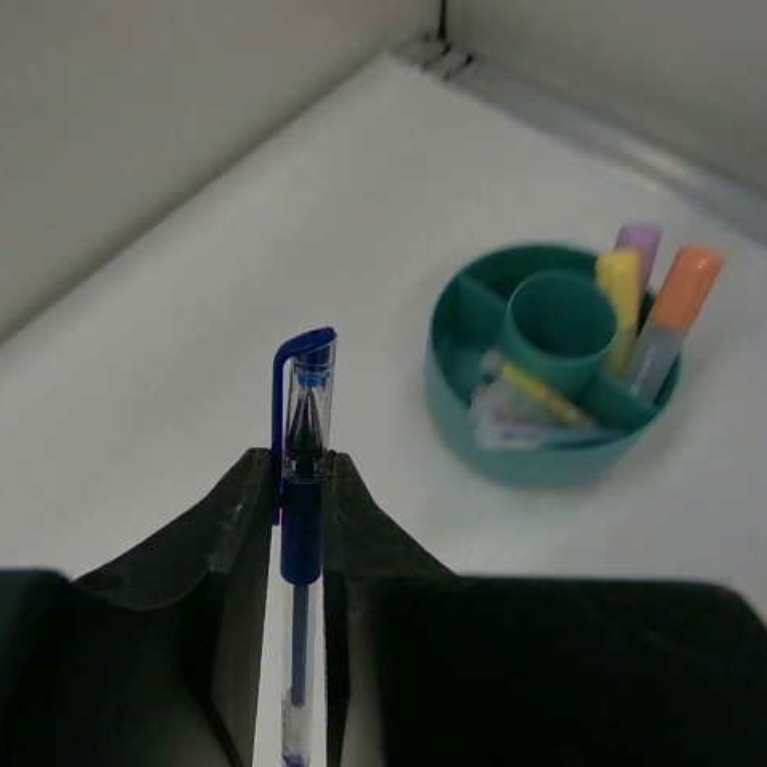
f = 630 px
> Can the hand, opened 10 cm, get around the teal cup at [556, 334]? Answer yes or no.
Yes
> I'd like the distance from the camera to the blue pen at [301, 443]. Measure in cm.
It's 13.5 cm away.
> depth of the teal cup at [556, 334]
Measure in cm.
I'd estimate 40.5 cm.
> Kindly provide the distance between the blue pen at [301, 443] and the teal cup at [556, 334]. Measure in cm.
roughly 31.7 cm
